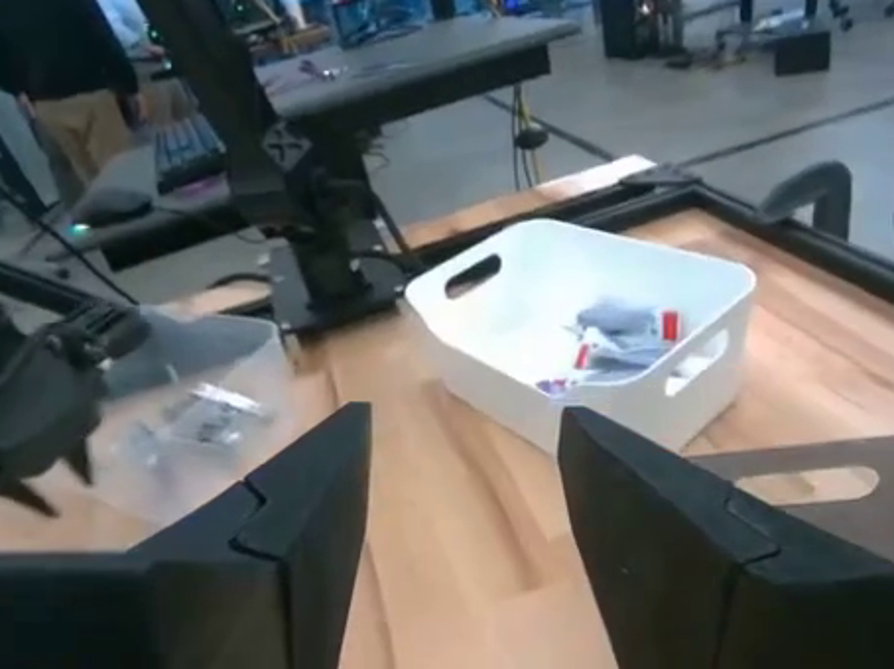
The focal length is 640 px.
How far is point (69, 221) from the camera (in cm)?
88.5
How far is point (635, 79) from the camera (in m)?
4.36
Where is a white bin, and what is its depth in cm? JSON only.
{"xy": [499, 337], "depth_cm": 48.7}
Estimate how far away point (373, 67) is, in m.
0.95
